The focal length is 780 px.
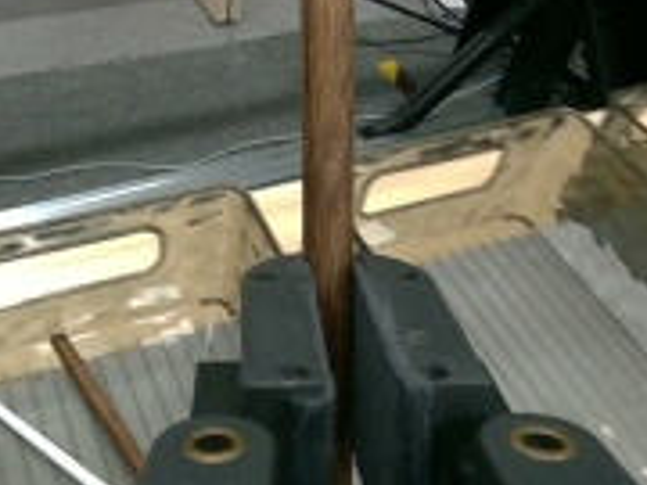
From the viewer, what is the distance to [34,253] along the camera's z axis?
12.08 inches

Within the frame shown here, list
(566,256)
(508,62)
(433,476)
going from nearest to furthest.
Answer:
(433,476), (566,256), (508,62)

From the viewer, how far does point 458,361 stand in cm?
7.9

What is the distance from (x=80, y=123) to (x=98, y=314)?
1.20 metres

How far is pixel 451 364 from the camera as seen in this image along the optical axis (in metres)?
0.08

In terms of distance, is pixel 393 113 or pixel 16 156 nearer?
pixel 16 156

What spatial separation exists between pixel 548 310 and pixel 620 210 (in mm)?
61

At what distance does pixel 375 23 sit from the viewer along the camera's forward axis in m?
1.83

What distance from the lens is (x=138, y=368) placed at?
1.124 ft

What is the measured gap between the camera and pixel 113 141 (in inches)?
56.47

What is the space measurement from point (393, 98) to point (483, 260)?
1268 millimetres

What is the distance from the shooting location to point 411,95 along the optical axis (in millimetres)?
1670

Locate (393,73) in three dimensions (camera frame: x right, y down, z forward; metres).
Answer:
(0.146, -0.359, 1.693)

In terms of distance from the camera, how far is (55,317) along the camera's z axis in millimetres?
337

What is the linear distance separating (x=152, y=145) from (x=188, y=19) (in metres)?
0.45

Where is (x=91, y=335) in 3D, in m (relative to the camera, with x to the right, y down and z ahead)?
(-0.106, 0.043, 0.348)

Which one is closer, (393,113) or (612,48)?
(612,48)

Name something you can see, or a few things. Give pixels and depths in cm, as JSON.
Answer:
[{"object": "bin", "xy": [44, 267], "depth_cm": 31.7}]
